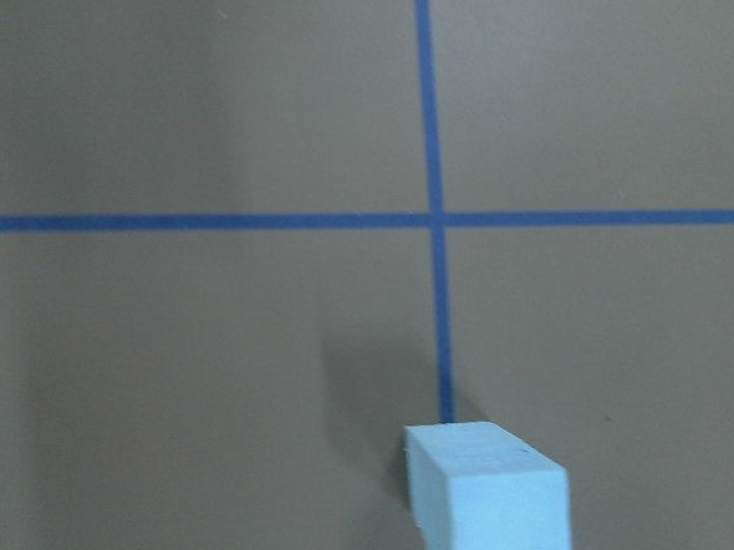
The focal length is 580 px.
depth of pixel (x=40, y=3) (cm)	32.8
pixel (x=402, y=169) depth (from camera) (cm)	34.8
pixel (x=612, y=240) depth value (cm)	36.1
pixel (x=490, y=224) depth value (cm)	35.4
